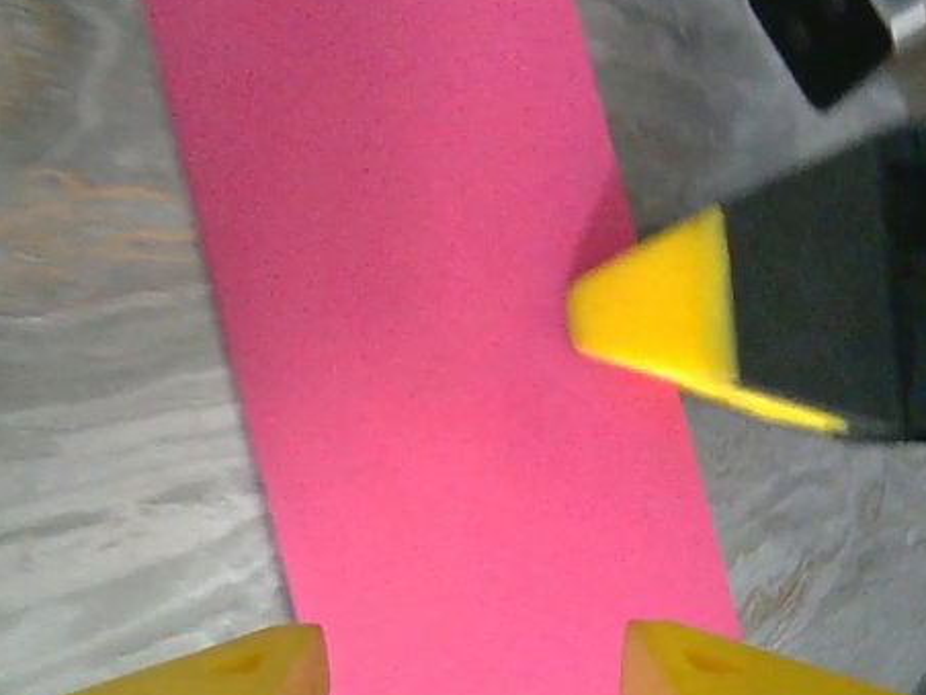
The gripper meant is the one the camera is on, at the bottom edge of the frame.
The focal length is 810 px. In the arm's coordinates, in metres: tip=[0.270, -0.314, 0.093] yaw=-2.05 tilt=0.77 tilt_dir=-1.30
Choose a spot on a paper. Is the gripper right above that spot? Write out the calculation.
Paper: at (412, 283)
Going straight down, the gripper lands at: (242, 564)
Error right in the picture ≈ 0.038 m
Error up in the picture ≈ 0.058 m
Picture right, in the arm's axes = (cos(yaw), sin(yaw)) = (cos(-2.05), sin(-2.05)) = (-0.461, -0.887)
Picture up, in the arm's axes = (-sin(yaw), cos(yaw)) = (0.887, -0.461)
Move = error right × picture right + error up × picture up = 0.038 × (-0.461, -0.887) + 0.058 × (0.887, -0.461) = (0.034, -0.060) m
New position = tip + move = (0.270, -0.314) + (0.034, -0.060) = (0.304, -0.374) m
Distance to move = √(0.034² + (-0.060)²) = 0.069 m
Lined up (within 0.02 m)? 0.069 ≥ 0.02, so no
